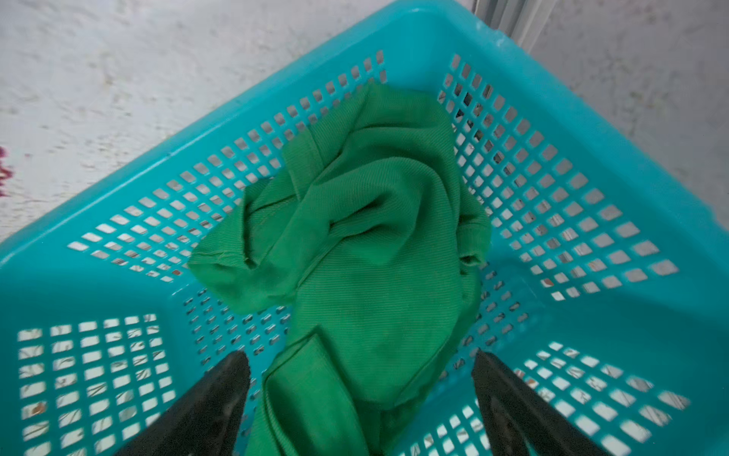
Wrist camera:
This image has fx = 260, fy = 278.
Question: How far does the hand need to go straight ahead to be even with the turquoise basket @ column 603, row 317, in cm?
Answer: I'd say 4.6 cm.

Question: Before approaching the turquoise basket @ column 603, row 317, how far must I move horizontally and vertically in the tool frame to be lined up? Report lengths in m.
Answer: It's 0.143 m right and 0.026 m down in the gripper's frame.

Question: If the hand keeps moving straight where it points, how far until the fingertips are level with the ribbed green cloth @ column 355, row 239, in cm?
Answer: Around 8.7 cm to go.

